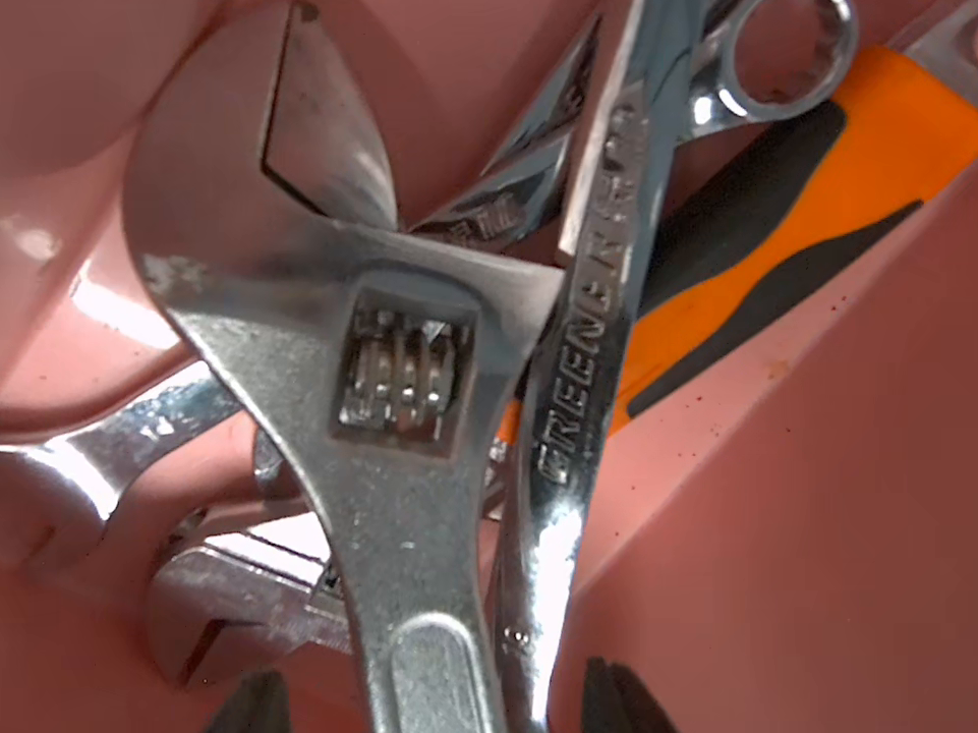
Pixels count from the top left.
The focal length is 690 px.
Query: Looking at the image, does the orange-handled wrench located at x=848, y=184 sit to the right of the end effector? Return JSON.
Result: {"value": true}
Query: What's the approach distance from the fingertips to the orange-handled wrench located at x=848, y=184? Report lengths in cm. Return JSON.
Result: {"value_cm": 5.0}
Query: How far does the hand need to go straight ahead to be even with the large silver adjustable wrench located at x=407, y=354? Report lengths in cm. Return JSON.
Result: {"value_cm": 2.5}
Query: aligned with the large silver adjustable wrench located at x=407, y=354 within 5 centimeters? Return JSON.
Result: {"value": true}
